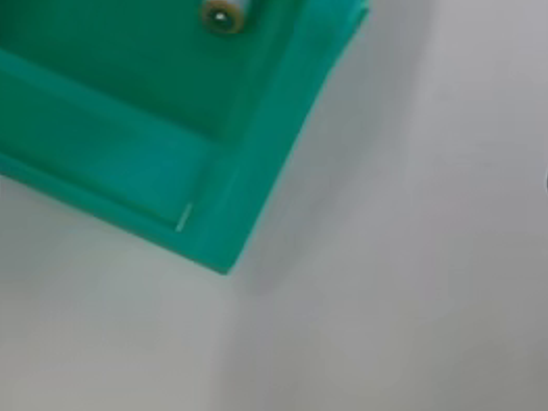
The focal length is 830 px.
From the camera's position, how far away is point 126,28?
233mm

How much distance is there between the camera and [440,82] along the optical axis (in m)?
0.26

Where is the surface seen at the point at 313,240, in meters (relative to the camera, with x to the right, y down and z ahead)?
(0.010, 0.009, 0.225)

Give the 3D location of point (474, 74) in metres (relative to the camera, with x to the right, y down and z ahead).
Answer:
(0.063, -0.042, 0.270)

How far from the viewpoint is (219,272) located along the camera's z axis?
0.663ft

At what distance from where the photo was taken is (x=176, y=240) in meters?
0.19

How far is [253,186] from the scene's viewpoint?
19.0cm

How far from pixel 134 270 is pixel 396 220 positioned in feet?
0.24

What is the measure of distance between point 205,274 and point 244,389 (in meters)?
0.03

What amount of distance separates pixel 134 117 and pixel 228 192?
2.7 centimetres

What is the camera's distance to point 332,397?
0.21 meters

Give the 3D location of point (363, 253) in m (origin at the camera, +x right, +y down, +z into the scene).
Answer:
(0.023, 0.012, 0.228)

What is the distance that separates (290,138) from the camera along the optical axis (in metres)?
0.19

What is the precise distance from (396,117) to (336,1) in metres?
0.08

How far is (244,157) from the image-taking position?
0.610 ft

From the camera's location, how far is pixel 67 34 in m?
0.23
